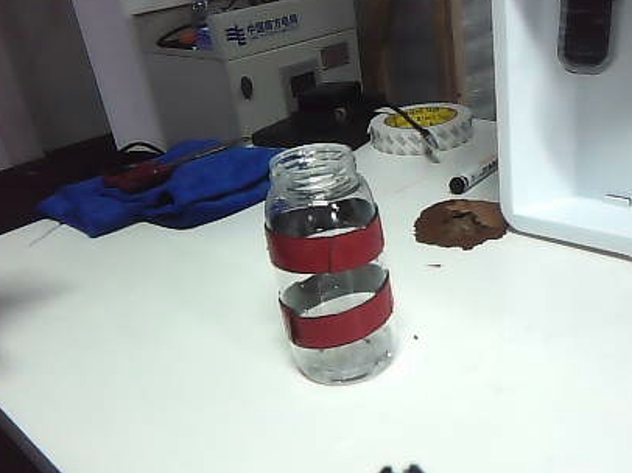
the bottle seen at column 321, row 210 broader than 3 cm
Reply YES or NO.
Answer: YES.
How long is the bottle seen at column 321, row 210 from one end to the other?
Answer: 13.4 cm.
